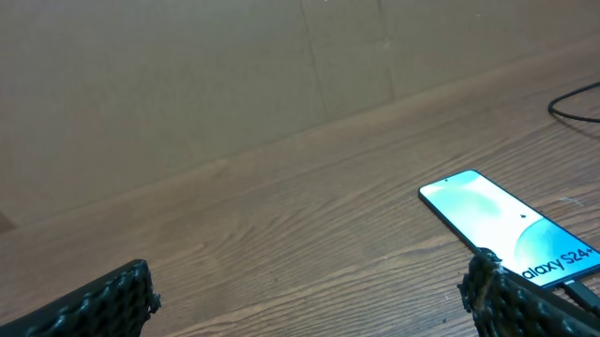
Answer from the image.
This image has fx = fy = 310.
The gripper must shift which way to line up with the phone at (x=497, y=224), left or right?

Right, no doubt.

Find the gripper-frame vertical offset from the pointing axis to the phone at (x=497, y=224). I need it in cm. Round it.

Move the gripper 10 centimeters down.

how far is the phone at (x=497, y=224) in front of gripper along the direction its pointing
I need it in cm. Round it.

Looks like 17 centimeters.

